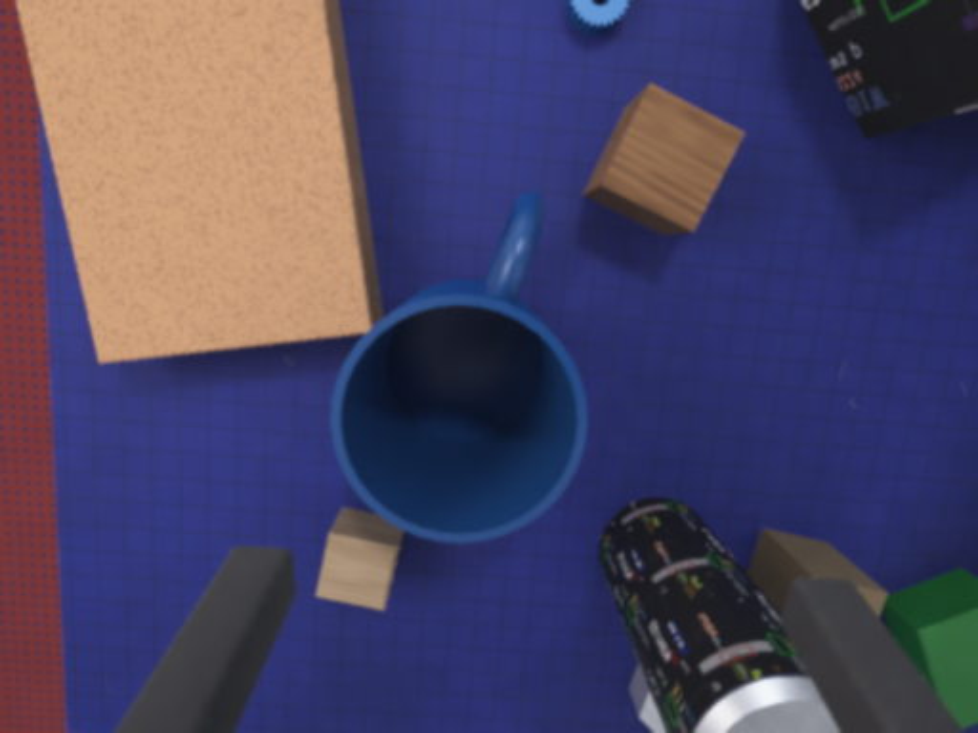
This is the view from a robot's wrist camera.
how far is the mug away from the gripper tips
0.176 m

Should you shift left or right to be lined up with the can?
Right

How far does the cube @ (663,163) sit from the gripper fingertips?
0.175 m

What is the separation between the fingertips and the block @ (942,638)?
0.273 m

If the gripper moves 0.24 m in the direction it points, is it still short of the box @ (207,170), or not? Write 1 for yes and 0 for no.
0

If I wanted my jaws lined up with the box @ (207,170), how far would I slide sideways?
Left by 0.118 m

